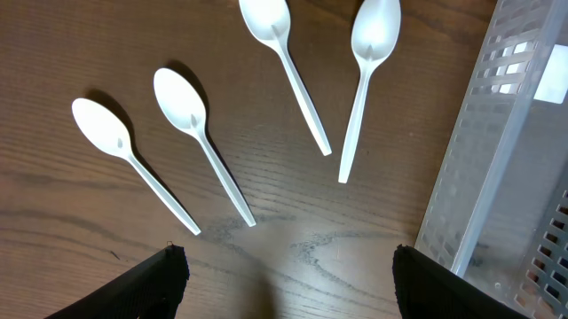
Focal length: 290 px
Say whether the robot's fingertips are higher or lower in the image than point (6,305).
higher
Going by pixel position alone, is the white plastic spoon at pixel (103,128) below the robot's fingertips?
no
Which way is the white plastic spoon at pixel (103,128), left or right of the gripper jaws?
left
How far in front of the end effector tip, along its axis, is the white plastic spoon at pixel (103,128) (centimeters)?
approx. 18.3 centimetres
